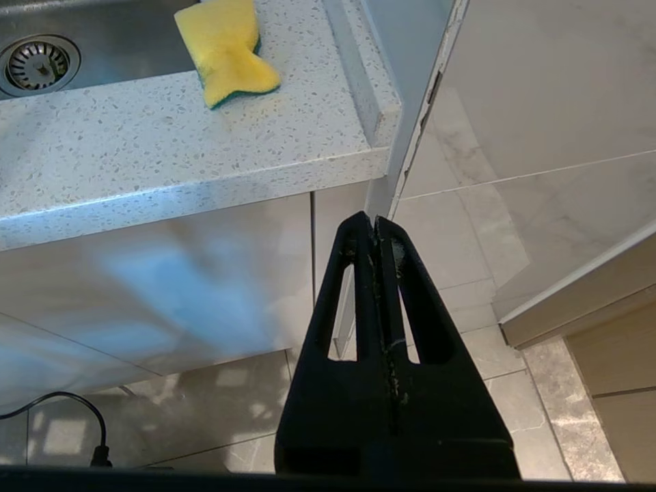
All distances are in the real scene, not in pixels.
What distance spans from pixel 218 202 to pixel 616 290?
27.67 inches

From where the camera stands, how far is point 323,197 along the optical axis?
14.71 inches

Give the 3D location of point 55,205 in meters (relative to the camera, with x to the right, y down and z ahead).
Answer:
(-0.175, -0.026, 0.281)

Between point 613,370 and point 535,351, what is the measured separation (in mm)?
160

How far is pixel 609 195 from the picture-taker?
1.406 ft

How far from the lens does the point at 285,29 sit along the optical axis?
0.347 metres

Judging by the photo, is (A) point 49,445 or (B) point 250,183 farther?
(A) point 49,445

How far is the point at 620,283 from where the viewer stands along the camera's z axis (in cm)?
70.5

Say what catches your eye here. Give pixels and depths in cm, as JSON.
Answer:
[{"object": "yellow sponge", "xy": [225, 48], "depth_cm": 31.3}]

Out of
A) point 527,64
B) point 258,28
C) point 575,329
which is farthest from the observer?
point 575,329

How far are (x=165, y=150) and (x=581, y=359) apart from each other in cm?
103.8

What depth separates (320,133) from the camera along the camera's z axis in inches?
12.14

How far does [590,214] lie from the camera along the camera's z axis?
0.468 metres

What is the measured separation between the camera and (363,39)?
0.949 ft

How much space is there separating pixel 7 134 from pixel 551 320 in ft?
2.910

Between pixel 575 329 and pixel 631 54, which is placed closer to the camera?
pixel 631 54

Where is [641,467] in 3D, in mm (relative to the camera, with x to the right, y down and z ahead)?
(718, 508, 987)

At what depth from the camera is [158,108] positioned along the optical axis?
314 mm
